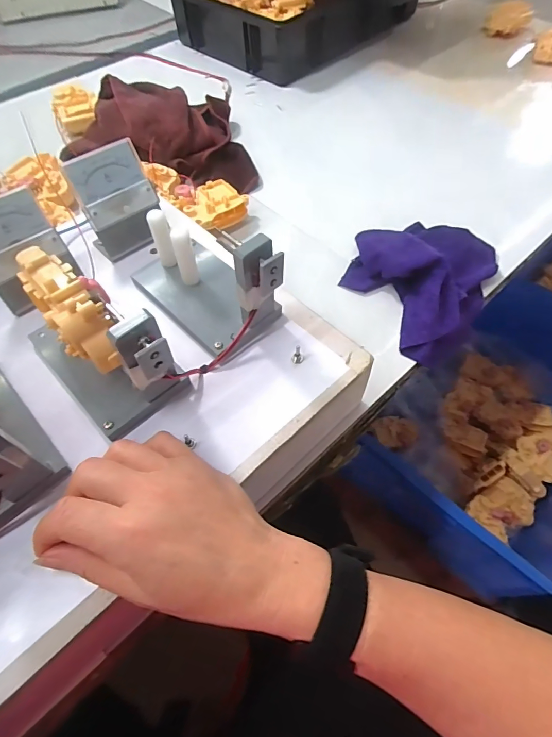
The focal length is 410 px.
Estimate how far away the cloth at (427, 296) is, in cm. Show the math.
Edges: (355, 239), (483, 303)
True size ~ 15.1 cm
Size in the image = sqrt((483 - 355)**2 + (303 - 239)**2) = 143 px
Depth = focal length * true size / size in the image = 410 * 15.1 / 143 = 43.3 cm
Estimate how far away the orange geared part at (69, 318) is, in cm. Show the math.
Edges: (32, 246), (114, 369)
True size ~ 9.5 cm
Size in the image = sqrt((114 - 32)**2 + (369 - 246)**2) = 148 px
Depth = focal length * true size / size in the image = 410 * 9.5 / 148 = 26.3 cm
